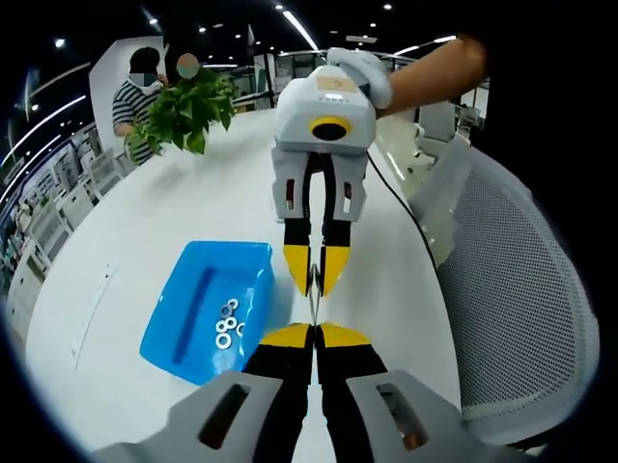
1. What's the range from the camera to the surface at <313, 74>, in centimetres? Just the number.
10.4
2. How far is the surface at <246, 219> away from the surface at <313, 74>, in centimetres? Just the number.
28.6
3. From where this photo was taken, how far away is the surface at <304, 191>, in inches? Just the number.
6.8
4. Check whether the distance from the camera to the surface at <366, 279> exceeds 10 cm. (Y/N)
Y
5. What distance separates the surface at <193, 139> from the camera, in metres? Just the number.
0.457
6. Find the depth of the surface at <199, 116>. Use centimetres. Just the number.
43.7
